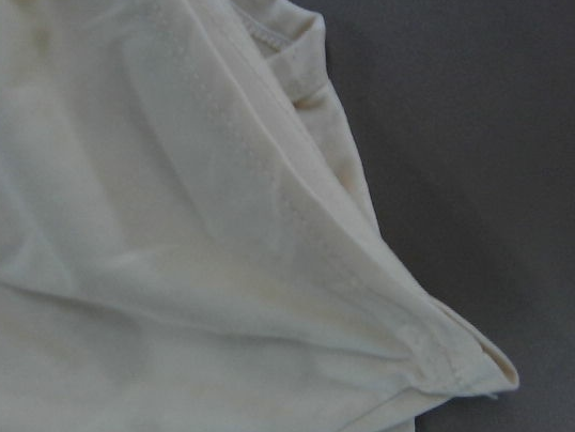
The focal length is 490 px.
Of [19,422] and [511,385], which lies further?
[19,422]

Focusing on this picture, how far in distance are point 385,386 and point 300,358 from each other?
0.102 feet

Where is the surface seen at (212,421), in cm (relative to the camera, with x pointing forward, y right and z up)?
(18.0, -2.7, -7.4)

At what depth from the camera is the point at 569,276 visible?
0.553 ft

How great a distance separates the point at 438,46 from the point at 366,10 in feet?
0.090

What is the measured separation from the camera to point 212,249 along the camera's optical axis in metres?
0.176

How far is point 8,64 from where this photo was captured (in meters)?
0.175

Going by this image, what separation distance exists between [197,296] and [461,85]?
0.379 feet

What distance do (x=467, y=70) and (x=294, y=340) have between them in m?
0.111

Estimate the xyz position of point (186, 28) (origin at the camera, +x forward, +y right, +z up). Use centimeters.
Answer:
(17.0, -3.5, 6.5)

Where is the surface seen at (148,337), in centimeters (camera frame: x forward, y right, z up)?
(18.5, -5.2, -4.5)

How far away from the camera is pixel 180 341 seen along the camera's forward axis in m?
0.183

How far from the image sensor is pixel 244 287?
17.3 centimetres

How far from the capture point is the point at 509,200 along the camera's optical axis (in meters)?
0.168

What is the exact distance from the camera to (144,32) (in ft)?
0.557

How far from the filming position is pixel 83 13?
171 mm

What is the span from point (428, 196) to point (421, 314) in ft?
0.133

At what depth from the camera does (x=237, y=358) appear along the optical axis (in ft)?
0.596

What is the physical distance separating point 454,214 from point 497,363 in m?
0.052
